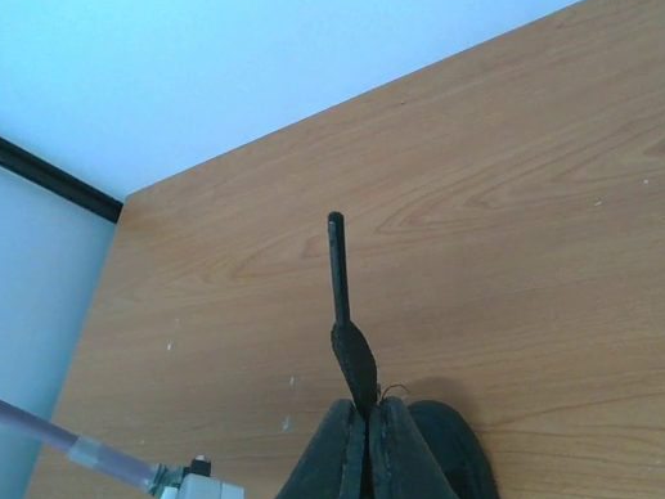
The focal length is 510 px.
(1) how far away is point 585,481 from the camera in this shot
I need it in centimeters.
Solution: 30.2 centimetres
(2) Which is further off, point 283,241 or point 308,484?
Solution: point 283,241
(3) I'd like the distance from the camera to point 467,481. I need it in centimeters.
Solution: 31.1 centimetres
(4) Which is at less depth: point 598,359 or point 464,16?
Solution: point 598,359
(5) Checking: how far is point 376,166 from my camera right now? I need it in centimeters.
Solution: 53.4 centimetres
